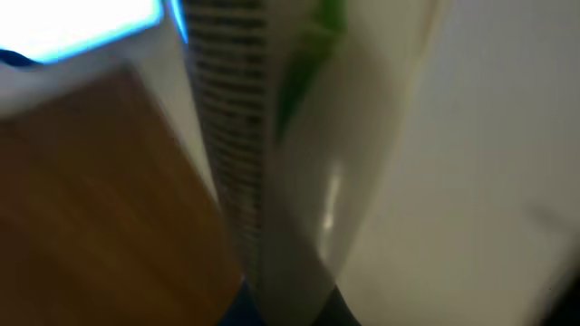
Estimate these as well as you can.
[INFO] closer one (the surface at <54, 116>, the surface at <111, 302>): The surface at <54, 116>.
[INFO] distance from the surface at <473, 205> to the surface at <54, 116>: 348 mm.
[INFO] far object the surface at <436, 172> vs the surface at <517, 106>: The surface at <436, 172>.
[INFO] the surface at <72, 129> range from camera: 225 mm.
